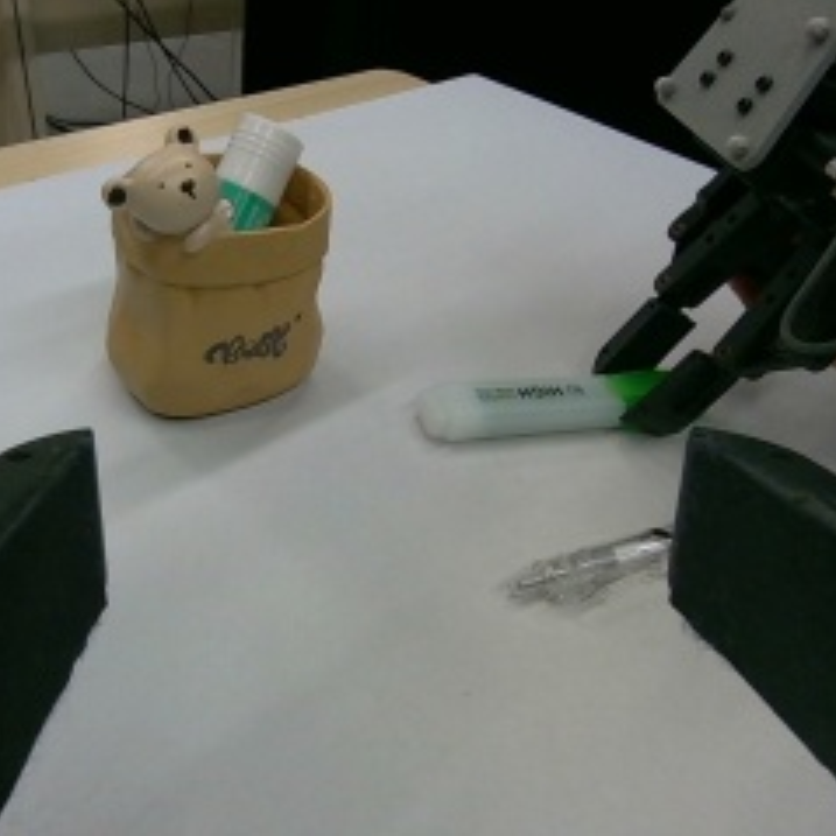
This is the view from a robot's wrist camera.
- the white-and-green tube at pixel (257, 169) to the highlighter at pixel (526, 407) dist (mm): 134
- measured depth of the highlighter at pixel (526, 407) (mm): 293
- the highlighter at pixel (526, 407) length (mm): 91
